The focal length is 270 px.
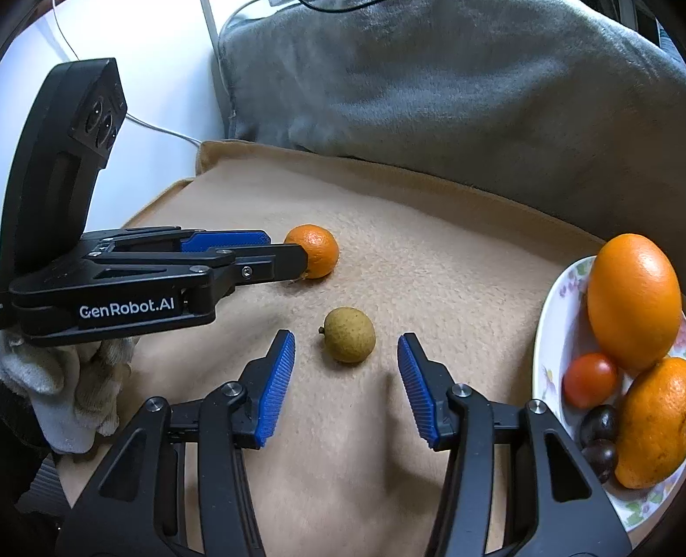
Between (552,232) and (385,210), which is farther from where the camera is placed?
(385,210)

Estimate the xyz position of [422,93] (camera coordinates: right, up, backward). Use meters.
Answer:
(0.056, 0.130, -0.151)

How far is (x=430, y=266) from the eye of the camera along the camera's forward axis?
172 mm

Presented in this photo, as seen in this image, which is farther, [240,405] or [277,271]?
[277,271]

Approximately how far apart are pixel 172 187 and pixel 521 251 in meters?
0.41

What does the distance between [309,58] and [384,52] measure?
3.18 inches

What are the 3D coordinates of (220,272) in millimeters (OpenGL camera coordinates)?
(-48, 2, -98)

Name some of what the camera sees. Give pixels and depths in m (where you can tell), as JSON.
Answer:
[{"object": "flowered plate", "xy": [547, 335], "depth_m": 0.101}, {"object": "small mandarin", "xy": [315, 252], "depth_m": 0.164}, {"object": "tomato", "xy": [590, 379]}, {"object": "cable", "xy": [166, 131]}, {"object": "yellow-brown longan", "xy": [349, 335], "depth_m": 0.129}]

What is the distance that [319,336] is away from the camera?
0.15 meters

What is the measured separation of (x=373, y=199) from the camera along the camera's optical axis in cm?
22.2

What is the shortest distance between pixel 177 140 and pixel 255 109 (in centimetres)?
12.0

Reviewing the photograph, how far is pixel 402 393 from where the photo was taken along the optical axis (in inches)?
4.94

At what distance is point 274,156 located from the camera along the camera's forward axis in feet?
0.95

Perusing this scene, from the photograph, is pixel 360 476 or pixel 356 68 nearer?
pixel 360 476

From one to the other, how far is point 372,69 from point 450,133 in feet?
0.26

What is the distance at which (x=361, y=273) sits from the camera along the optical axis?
178mm

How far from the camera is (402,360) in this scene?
110 millimetres

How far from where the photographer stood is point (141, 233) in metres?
0.13
